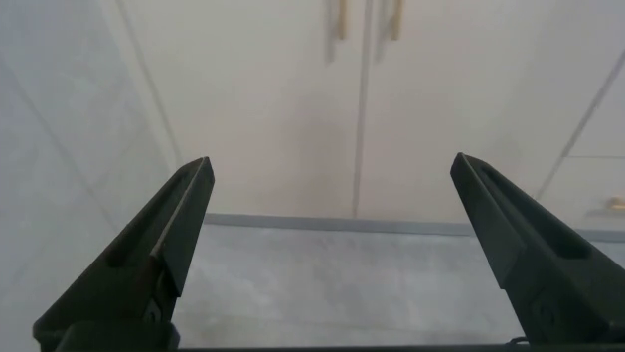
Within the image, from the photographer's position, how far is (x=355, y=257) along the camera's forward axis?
861 mm

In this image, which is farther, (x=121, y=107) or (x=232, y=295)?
(x=232, y=295)

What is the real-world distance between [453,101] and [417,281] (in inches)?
17.63

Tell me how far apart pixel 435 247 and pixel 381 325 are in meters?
0.282

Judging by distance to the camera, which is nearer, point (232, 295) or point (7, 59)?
point (7, 59)

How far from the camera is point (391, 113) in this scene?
2.045ft

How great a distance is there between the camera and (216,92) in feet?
2.032

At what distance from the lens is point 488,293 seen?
0.770m

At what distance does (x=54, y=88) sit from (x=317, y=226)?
2.172 feet

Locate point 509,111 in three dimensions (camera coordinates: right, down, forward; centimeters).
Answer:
(36.9, -12.0, 60.4)

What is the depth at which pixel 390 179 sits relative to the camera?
2.394 ft

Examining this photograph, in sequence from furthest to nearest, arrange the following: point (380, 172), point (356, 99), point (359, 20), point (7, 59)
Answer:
point (380, 172), point (356, 99), point (359, 20), point (7, 59)

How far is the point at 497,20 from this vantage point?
0.506m

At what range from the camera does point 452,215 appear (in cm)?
78.7

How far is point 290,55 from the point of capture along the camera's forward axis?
0.563 meters

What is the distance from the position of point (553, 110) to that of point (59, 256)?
0.870 m

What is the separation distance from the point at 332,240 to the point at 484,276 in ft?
1.302

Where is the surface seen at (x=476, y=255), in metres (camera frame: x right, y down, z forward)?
(0.439, 0.212, 0.859)

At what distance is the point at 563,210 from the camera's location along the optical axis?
2.493ft

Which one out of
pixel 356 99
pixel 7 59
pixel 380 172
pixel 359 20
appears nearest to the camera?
pixel 7 59

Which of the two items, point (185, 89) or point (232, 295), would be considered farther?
point (232, 295)

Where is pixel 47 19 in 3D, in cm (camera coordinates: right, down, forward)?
(-36.7, -21.7, 44.3)

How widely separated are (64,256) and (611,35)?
918mm
